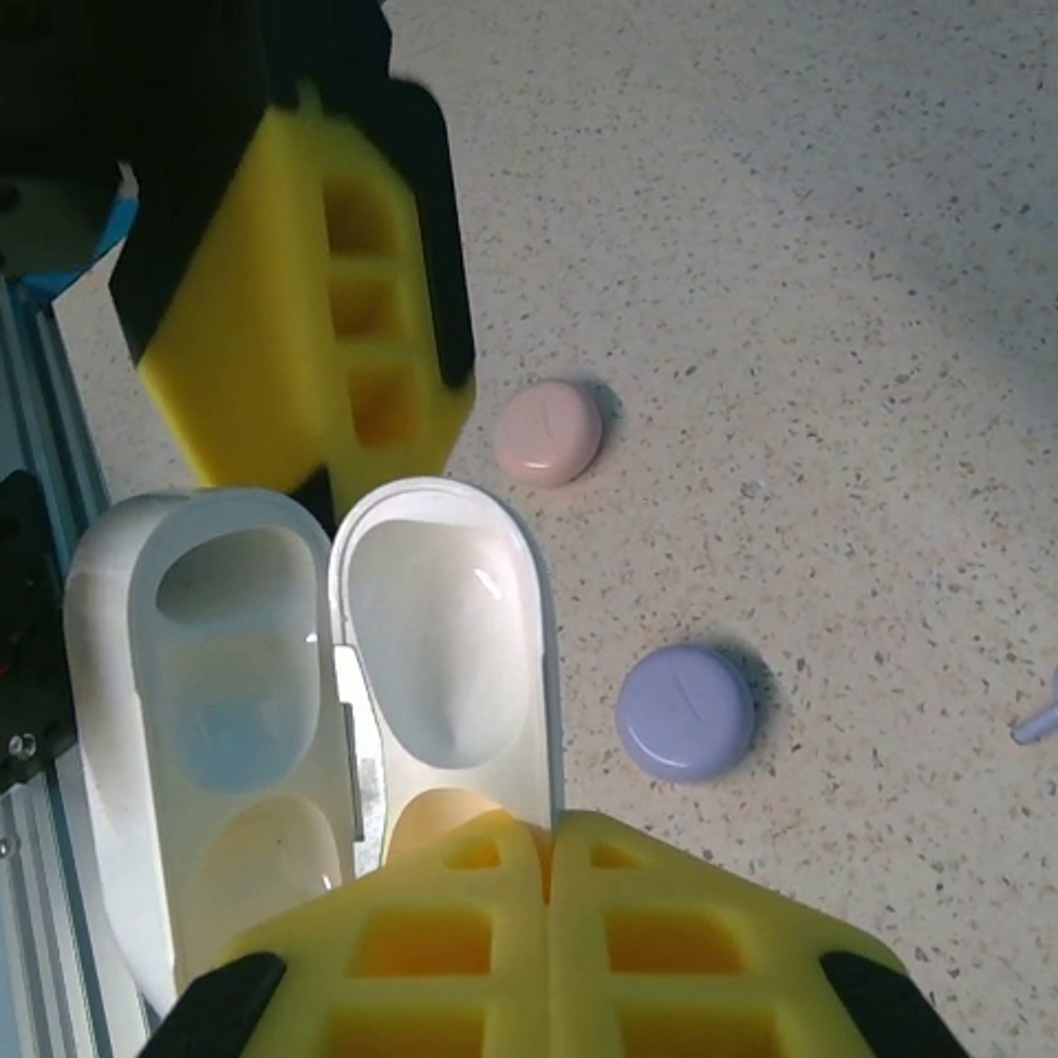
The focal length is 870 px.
Measured across, the closed pink case at column 549, row 430 comes to 4.9 centimeters.
Measured from the camera, the closer of the lid at column 450, row 629 and the closed pink case at column 549, row 430 is the lid.
The distance separating the closed pink case at column 549, row 430 and the desk at column 931, row 265 is roughly 16.7 centimeters.
The range from the camera to the desk at column 931, row 265 is 34.3 centimeters.
